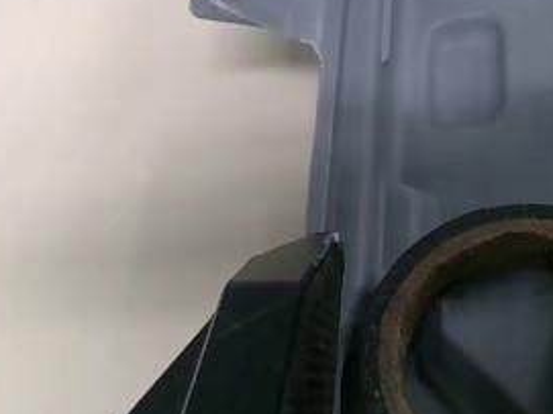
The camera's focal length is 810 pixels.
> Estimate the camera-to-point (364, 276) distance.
~11.3 cm
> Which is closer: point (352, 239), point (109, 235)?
point (352, 239)
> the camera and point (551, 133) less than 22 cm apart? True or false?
true
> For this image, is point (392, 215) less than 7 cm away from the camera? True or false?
false
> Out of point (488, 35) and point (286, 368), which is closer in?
point (286, 368)
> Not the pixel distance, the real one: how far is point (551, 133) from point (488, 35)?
~2.3 cm
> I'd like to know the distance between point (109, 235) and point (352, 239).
~5.7 cm
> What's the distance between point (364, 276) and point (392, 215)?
~1.3 cm
